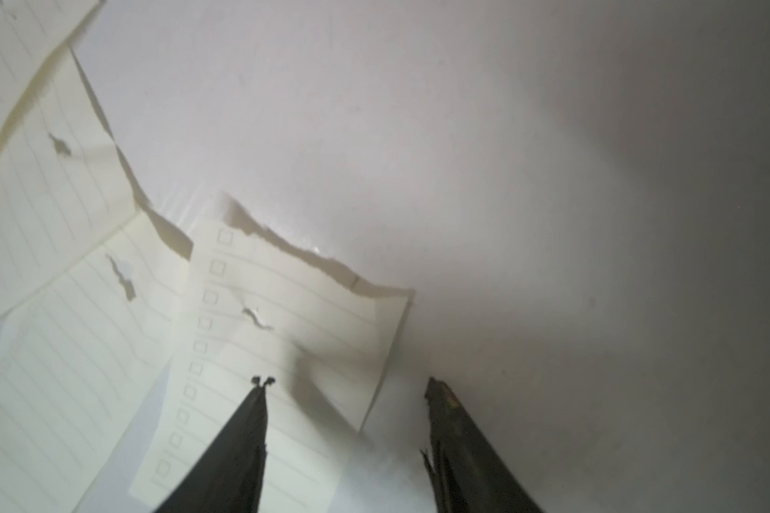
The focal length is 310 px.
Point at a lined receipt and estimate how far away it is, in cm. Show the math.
Position in the image: (268, 317)
Endpoints: (173, 360), (360, 424)
Size in pixels = sqrt((360 - 173)^2 + (424 - 360)^2) = 198 px
True size ≈ 7.0 cm
Distance = focal length * true size / size in pixels = 310 * 7.0 / 198 = 11.0 cm
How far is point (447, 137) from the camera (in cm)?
9.0
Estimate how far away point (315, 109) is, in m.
0.097
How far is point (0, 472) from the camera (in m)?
0.138
